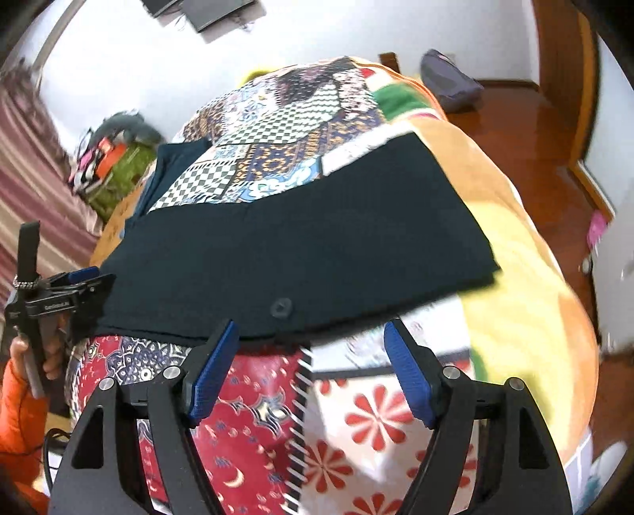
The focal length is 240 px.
Where in the image do you see the pants, and how far from the camera (in inches)?

(286,241), 8.0 inches

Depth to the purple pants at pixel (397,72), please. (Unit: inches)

I don't see any purple pants in this image.

Looking at this photo, what's the depth of pixel (446,452) (inches)?

Pixel (446,452) sits 1.5 inches from the camera.

